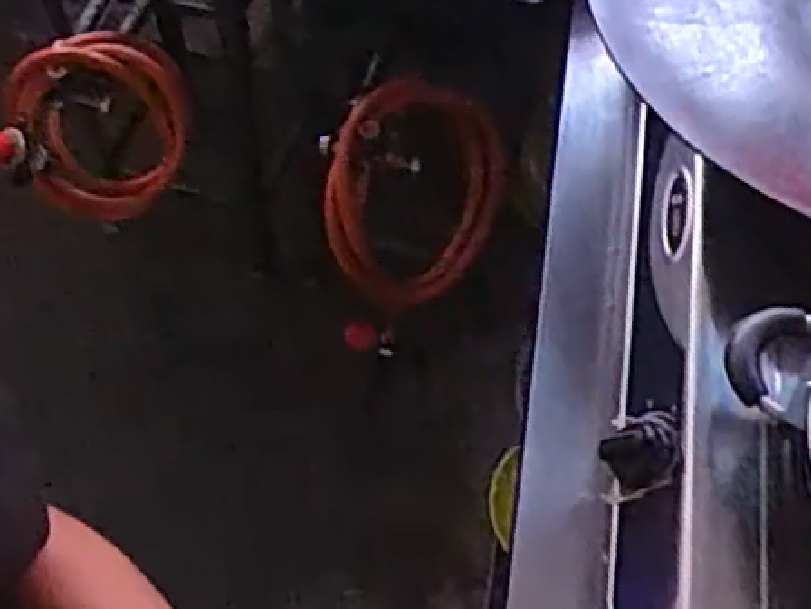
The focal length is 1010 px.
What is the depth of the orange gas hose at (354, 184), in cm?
128.8
